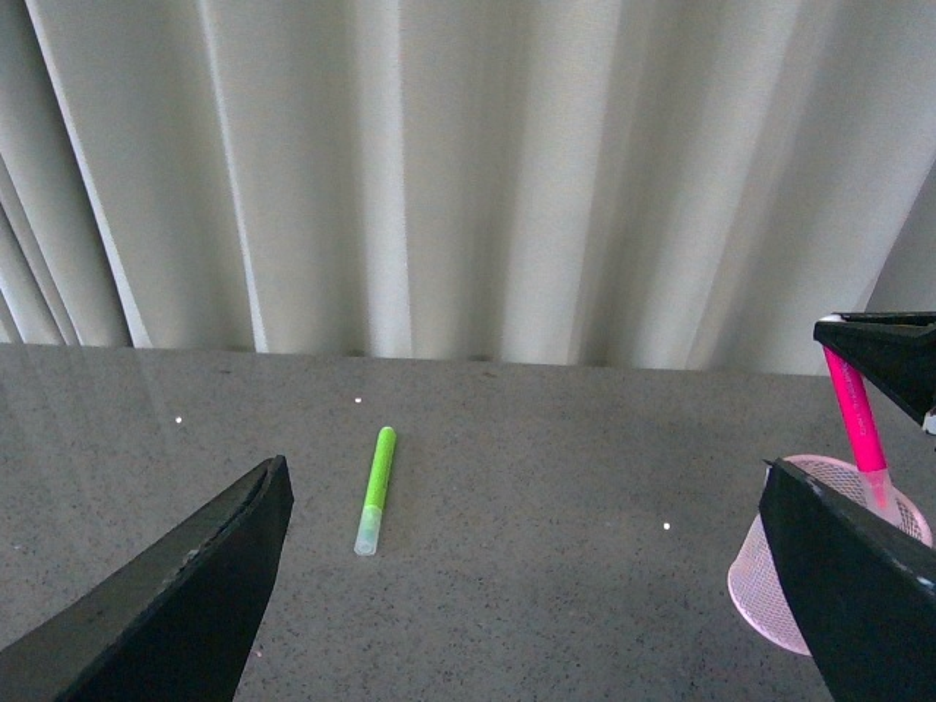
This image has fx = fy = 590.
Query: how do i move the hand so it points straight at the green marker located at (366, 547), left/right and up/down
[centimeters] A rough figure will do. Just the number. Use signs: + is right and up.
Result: [-8, -26]
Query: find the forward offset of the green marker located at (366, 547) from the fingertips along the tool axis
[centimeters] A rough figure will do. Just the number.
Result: 22
